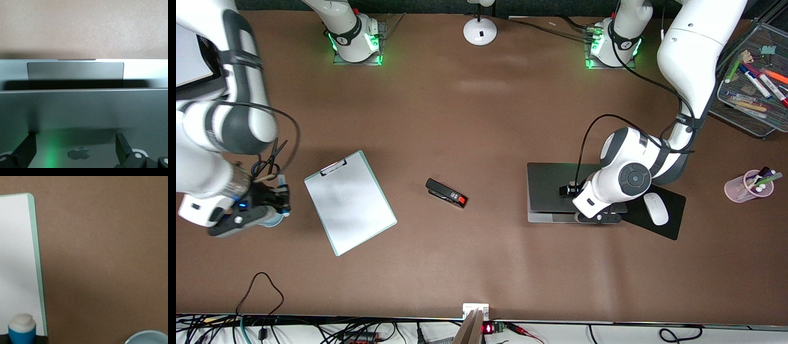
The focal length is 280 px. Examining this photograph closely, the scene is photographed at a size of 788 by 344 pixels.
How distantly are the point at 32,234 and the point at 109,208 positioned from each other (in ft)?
0.358

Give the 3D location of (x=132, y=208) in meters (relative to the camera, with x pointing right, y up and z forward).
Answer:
(0.065, 0.069, 0.390)

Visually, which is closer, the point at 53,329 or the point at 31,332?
the point at 31,332

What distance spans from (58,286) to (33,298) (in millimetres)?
37

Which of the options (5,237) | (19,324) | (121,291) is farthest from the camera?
(121,291)

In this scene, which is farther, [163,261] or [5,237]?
[163,261]

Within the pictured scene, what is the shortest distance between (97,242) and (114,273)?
1.90 inches

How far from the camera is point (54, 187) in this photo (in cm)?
37.3

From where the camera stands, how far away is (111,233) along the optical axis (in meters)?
0.389

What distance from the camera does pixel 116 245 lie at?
15.39 inches

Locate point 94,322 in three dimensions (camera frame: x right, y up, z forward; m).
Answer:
(0.013, -0.086, 0.395)

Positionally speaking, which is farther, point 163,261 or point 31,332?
point 163,261

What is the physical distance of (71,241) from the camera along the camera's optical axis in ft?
1.253

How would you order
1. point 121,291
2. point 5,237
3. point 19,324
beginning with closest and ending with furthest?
point 19,324, point 5,237, point 121,291

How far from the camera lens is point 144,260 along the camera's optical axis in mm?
398

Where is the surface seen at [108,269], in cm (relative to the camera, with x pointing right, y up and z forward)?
(3.3, -1.2, 39.2)

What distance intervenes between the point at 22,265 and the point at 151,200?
7.68 inches

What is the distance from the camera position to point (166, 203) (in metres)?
0.396

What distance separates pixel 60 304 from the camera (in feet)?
1.269

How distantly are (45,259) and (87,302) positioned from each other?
83 millimetres

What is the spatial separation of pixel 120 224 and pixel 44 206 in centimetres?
10.6

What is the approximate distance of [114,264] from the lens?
393mm

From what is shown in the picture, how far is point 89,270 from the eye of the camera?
38.9cm
